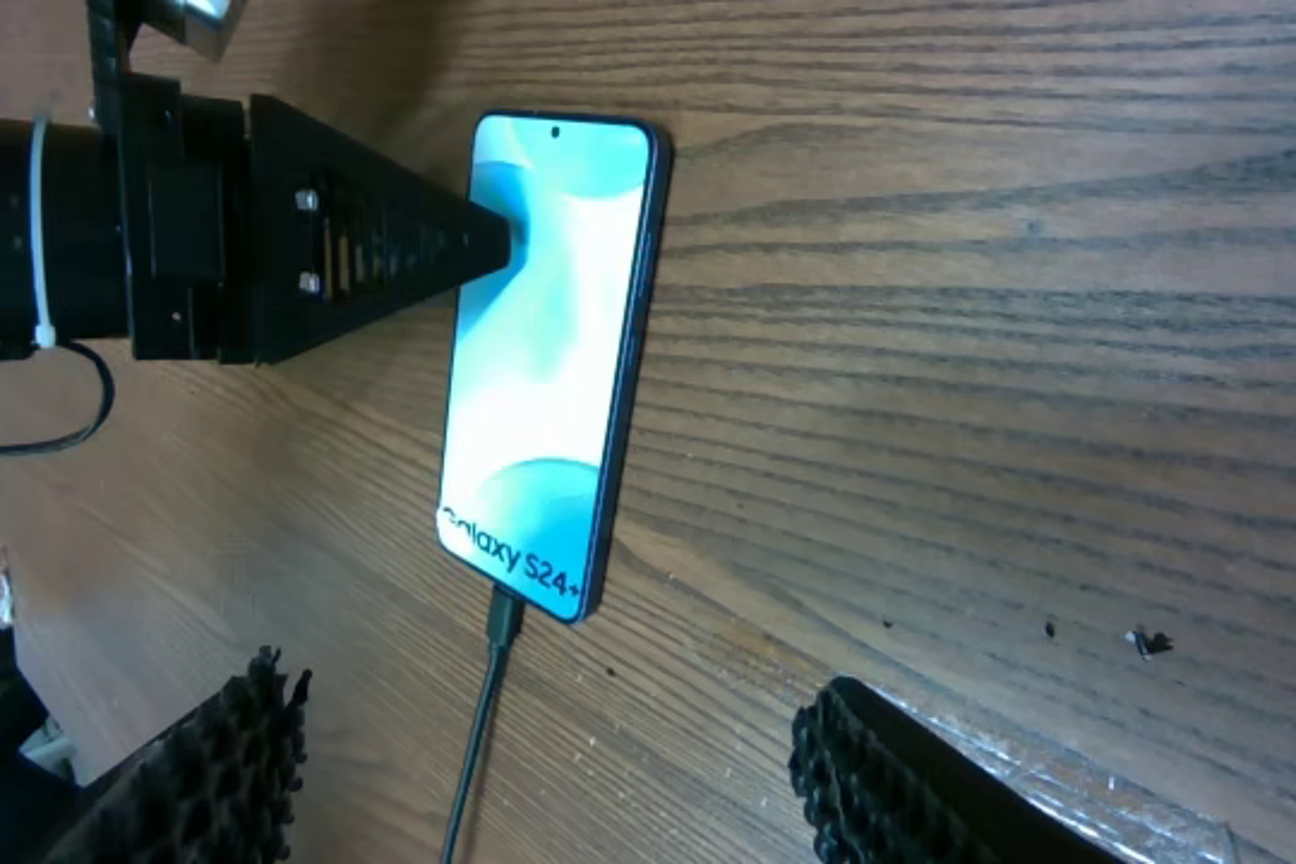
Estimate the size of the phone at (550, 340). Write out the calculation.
Actual size ≈ 15.4 cm
Edge pixels: (523, 594), (575, 117)
Apparent size = sqrt((575 - 523)^2 + (594 - 117)^2) = 480 px
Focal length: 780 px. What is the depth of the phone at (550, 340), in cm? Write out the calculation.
Depth = focal length * actual size / apparent size = 780 * 15.4 / 480 = 25.0 cm
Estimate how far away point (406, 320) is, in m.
0.304
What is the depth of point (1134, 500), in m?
0.160
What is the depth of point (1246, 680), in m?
0.153
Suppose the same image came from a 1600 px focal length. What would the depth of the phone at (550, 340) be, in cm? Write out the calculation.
Depth = focal length * actual size / apparent size = 1600 * 15.4 / 480 = 51.3 cm
